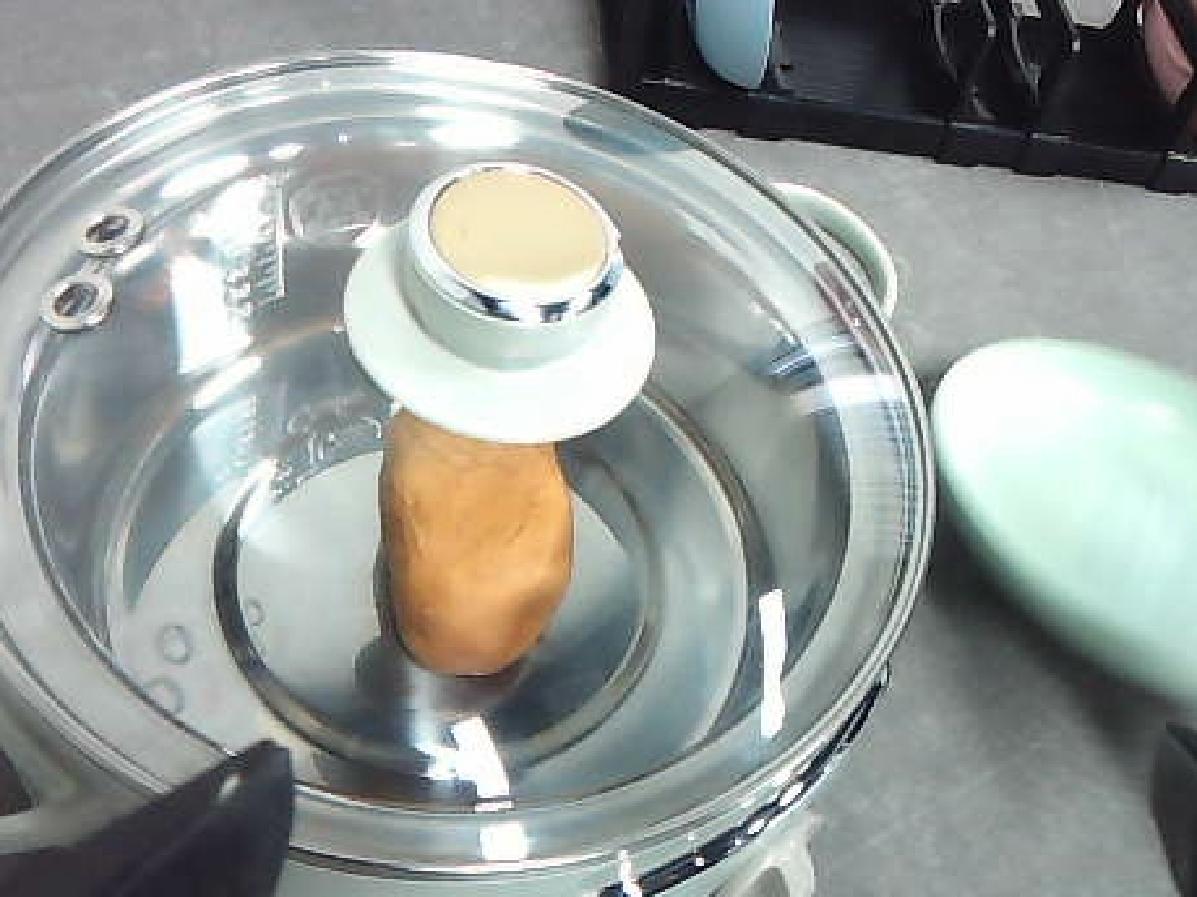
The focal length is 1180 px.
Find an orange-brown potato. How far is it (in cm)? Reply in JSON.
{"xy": [475, 543], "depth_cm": 31.9}
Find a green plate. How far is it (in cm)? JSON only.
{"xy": [1125, 509], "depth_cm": 51.7}
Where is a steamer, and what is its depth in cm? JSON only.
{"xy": [29, 718], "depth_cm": 23.6}
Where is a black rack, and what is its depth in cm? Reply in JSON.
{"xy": [968, 89], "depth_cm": 61.7}
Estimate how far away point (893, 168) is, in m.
0.625
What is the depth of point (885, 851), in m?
0.414
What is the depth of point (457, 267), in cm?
25.0
